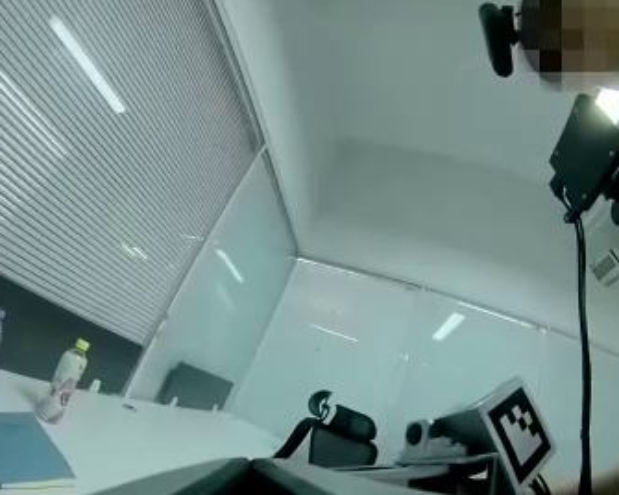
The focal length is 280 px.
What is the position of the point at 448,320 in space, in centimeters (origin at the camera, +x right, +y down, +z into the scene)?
(118.1, 56.1, 224.4)

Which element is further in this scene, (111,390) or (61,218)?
(111,390)

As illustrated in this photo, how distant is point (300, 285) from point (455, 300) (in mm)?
1381

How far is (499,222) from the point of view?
8.632ft

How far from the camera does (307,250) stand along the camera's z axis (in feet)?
8.807

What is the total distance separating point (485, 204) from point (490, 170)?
1.295ft

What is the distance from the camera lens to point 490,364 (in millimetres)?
1984

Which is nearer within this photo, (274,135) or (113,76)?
(113,76)

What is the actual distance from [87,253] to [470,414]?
1.015 m

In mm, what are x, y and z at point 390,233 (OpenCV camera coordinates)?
(759, -141, 2684)

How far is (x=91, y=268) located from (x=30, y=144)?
0.432 meters

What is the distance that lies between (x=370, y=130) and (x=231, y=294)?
2.269 meters

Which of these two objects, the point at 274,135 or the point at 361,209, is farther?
the point at 361,209

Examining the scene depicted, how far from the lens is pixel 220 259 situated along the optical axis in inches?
59.16

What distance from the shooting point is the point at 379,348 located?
2157mm

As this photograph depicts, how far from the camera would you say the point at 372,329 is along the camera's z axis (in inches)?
88.89

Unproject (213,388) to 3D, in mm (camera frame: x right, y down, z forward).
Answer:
(-626, 931, 1606)

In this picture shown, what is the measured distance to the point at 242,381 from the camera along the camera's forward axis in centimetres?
204.0

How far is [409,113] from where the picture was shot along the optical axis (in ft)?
8.652

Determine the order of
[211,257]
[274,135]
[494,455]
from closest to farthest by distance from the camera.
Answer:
[494,455] < [211,257] < [274,135]

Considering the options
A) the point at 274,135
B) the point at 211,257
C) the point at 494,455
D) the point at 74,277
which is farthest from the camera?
the point at 274,135

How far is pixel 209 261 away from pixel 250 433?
1149mm

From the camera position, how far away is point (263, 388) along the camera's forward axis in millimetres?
2017
